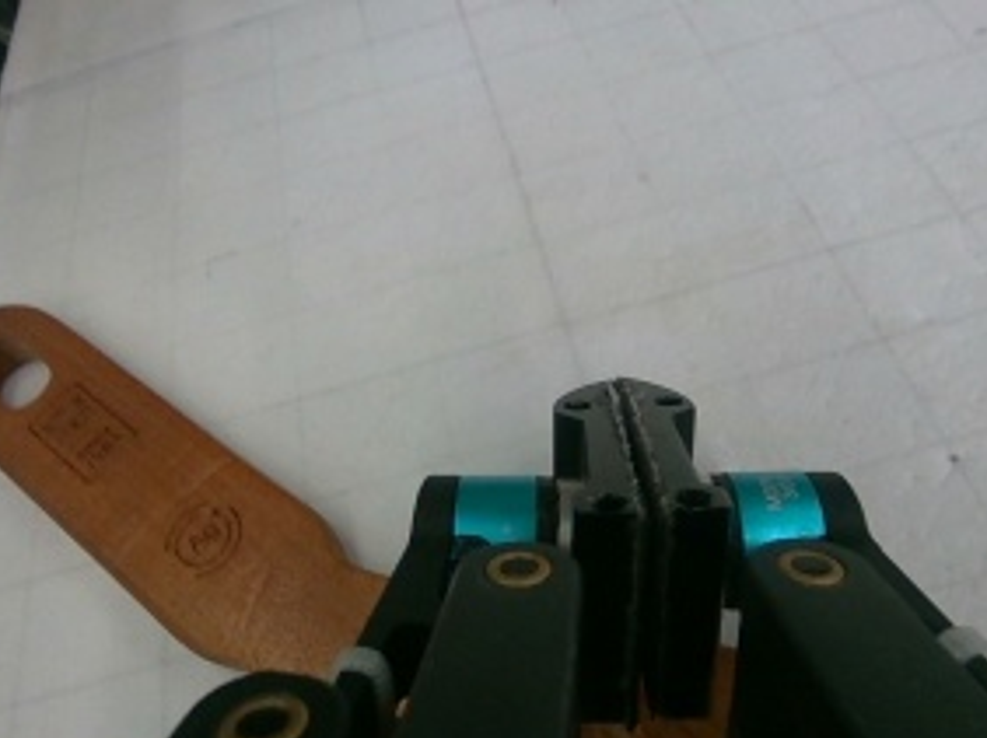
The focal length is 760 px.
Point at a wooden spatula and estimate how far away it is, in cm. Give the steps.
Pixel: (222, 550)
Edge pixels: (99, 562), (199, 427)
Span in the image = sqrt((199 - 99)^2 + (562 - 427)^2) = 168 px
Physical span: about 2.4 cm
Depth = focal length * physical span / span in the image = 760 * 2.4 / 168 = 10.9 cm
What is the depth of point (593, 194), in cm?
14.6
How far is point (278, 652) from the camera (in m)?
0.102
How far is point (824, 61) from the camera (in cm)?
15.6
